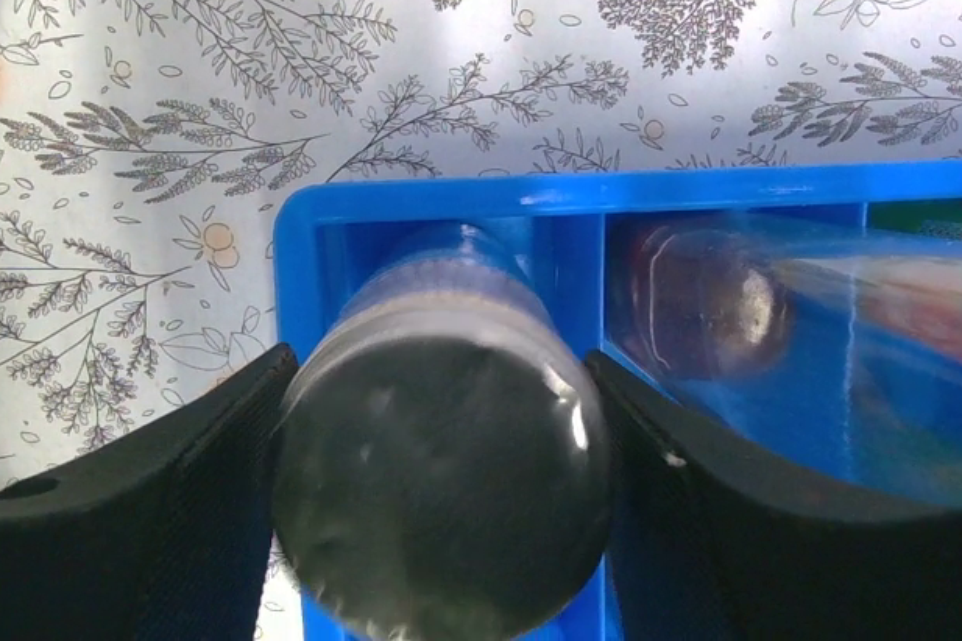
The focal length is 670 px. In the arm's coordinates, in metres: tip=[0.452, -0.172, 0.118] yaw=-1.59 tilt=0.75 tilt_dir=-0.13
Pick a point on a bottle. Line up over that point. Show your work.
Bottle: pixel (445, 484)
Going straight down, the gripper lands at: (441, 358)
Error right in the image ≈ -0.004 m
Error up in the image ≈ -0.005 m
Image right, in the arm's axes = (cos(yaw), sin(yaw)) = (cos(-1.59), sin(-1.59)) = (-0.019, -1.000)
Image up, in the arm's axes = (-sin(yaw), cos(yaw)) = (1.000, -0.019)
Move = error right · image right + error up · image up = -0.004 · (-0.019, -1.000) + (-0.005) · (1.000, -0.019) = (-0.005, 0.004) m
Goal = tip + move = (0.452, -0.172) + (-0.005, 0.004) = (0.447, -0.168) m
Distance to move = √((-0.005)² + 0.004²) = 0.006 m
Lined up before the move (within 0.02 m)? 0.006 < 0.02, so yes
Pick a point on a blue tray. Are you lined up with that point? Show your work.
Blue tray: pixel (343, 220)
Going straight down, the gripper lands at: (441, 358)
Error right in the image ≈ -0.023 m
Error up in the image ≈ 0.030 m
Image right, in the arm's axes = (cos(yaw), sin(yaw)) = (cos(-1.59), sin(-1.59)) = (-0.019, -1.000)
Image up, in the arm's axes = (-sin(yaw), cos(yaw)) = (1.000, -0.019)
Move = error right · image right + error up · image up = -0.023 · (-0.019, -1.000) + 0.030 · (1.000, -0.019) = (0.030, 0.022) m
Goal = tip + move = (0.452, -0.172) + (0.030, 0.022) = (0.482, -0.150) m
Distance to move = √(0.030² + 0.022²) = 0.037 m
Lined up (within 0.02 m)? 0.037 ≥ 0.02, so no
